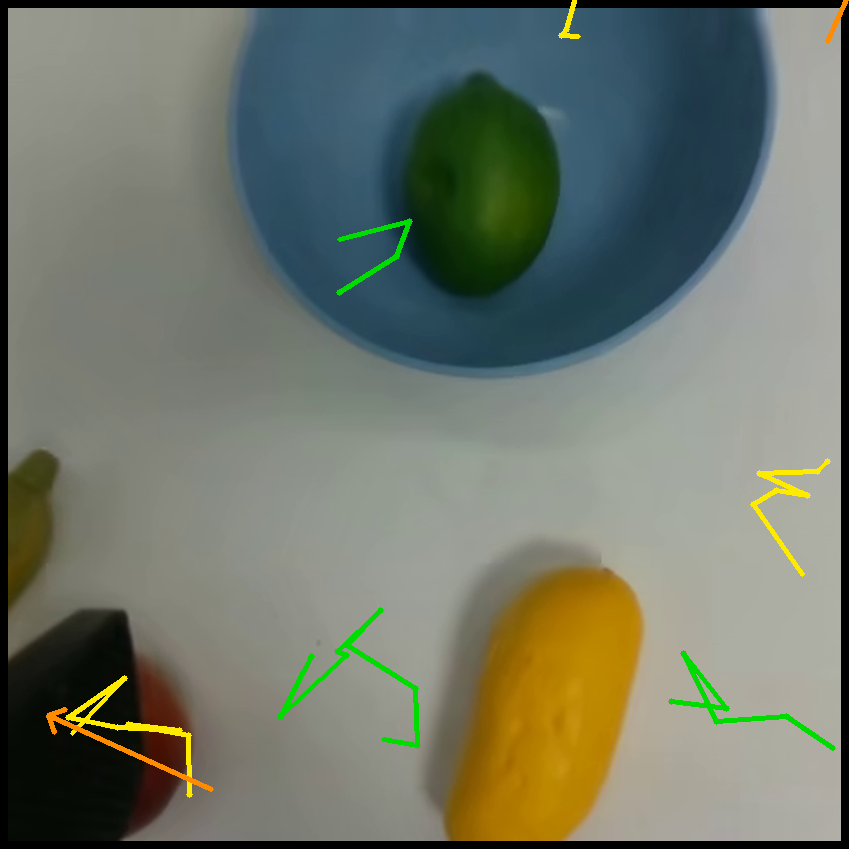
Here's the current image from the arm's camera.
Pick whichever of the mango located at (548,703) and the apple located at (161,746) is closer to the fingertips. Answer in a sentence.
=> The mango is the closer one.
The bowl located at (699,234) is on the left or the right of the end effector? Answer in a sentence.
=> That's right.
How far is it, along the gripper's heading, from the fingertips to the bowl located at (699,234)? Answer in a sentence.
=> I'd say 26 cm.
